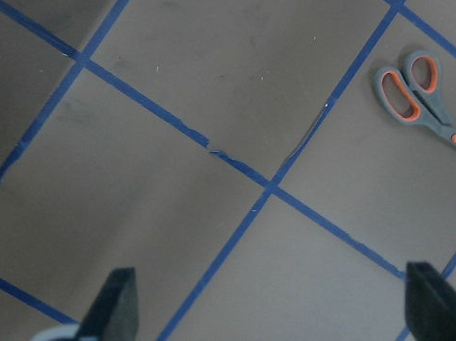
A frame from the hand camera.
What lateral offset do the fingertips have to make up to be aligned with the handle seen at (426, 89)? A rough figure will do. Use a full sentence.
In the left-right direction, the handle seen at (426, 89) is displaced from the claw by 8 inches to the right.
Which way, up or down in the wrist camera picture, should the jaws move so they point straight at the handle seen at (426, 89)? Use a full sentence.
As shown by the wrist cam, the gripper reaches the handle seen at (426, 89) in aim by moving up.
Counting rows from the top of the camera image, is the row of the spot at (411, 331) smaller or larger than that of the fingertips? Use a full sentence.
The row number is larger for the spot at (411, 331).
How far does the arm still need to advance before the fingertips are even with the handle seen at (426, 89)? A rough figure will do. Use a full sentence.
The forward offset of the handle seen at (426, 89) from the gripper's fingertips along the tool axis is 13 inches.
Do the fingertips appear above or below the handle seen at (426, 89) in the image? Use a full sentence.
In the image, the fingertips are below the handle seen at (426, 89).
